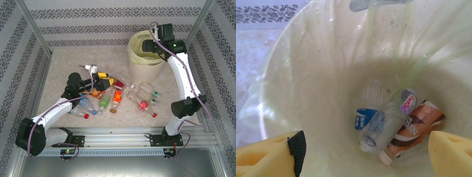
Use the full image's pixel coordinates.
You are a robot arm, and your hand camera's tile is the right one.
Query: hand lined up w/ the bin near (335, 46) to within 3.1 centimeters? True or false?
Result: false
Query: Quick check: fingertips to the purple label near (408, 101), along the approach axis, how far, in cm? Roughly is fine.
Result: 26 centimeters
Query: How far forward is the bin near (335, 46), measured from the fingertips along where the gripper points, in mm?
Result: 195 millimeters
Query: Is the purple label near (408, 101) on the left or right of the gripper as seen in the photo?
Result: right
